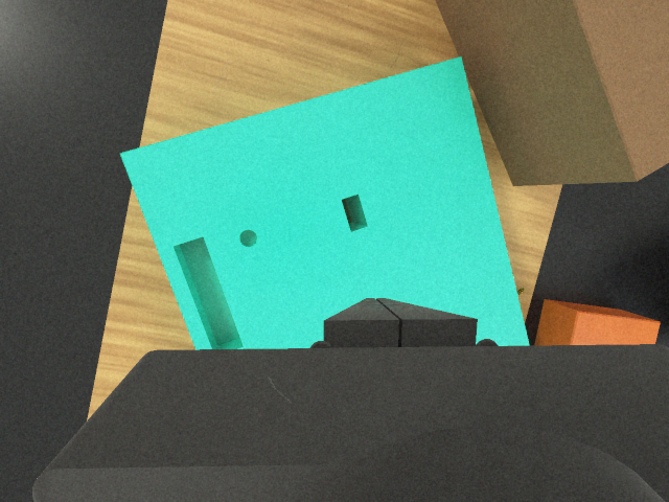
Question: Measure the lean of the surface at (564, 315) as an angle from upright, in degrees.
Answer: 0

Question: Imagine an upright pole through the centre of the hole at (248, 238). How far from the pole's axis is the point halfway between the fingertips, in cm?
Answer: 4

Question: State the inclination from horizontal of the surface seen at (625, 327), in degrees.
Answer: 0

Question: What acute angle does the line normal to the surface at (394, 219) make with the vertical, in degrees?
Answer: 0

